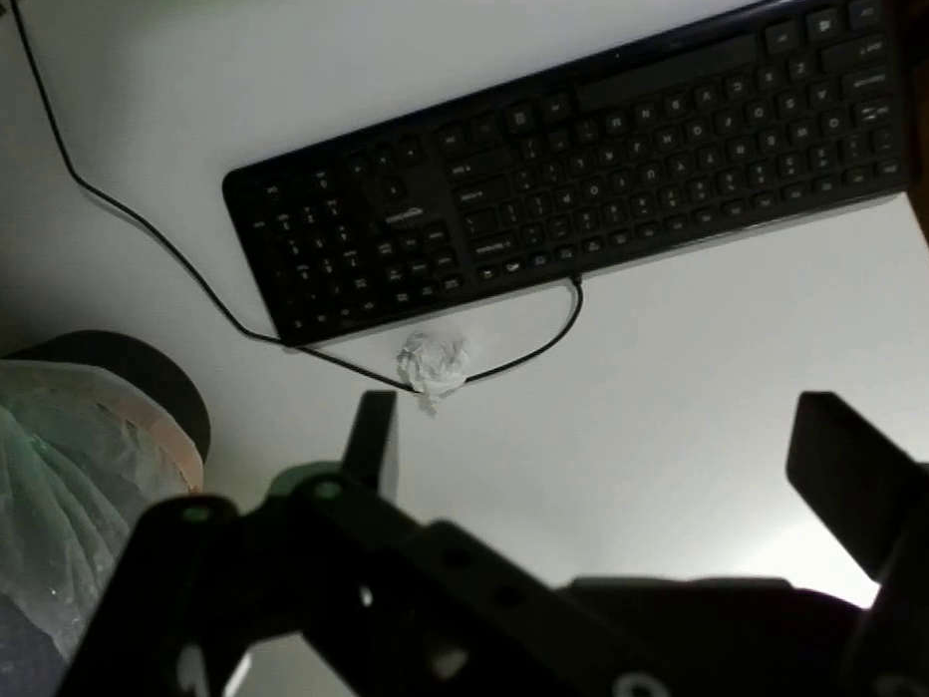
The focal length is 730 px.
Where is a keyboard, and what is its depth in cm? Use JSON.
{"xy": [723, 128], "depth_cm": 46.5}
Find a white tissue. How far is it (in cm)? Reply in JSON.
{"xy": [435, 354], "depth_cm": 54.8}
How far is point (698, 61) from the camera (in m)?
0.45
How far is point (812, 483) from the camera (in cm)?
15.0
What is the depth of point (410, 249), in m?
0.52
